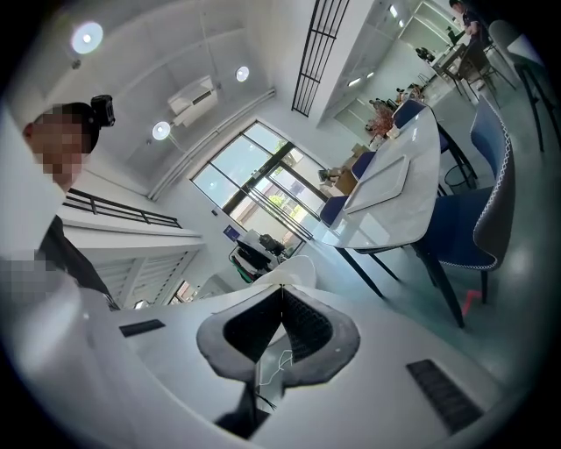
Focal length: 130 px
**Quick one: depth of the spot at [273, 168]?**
The camera is 419 cm from the spot at [273, 168].

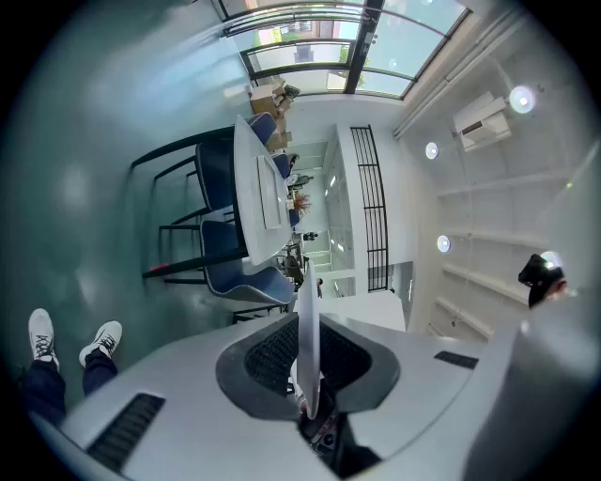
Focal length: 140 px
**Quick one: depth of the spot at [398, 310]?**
The camera is 308 cm from the spot at [398, 310].

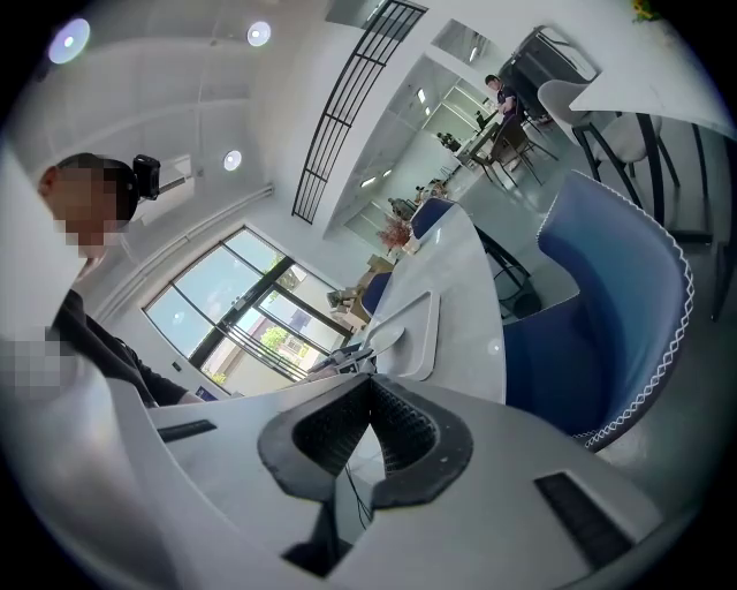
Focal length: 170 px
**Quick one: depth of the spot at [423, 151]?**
The camera is 458 cm from the spot at [423, 151].

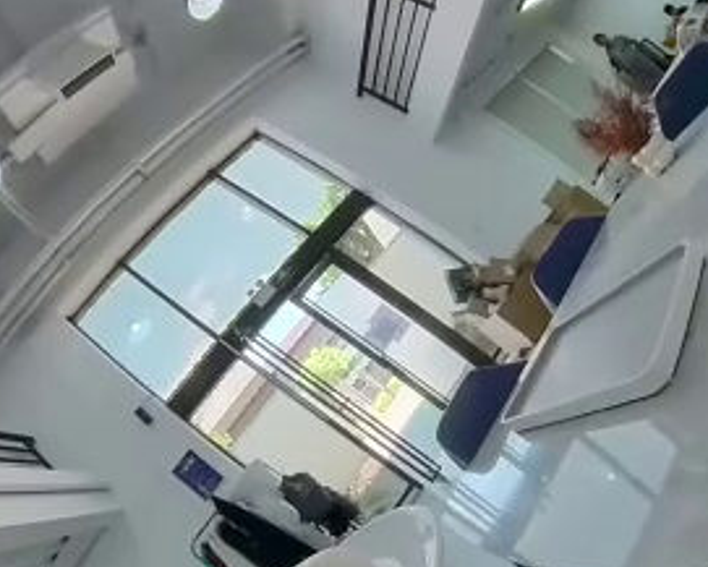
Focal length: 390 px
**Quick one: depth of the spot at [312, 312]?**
The camera is 426 cm from the spot at [312, 312].

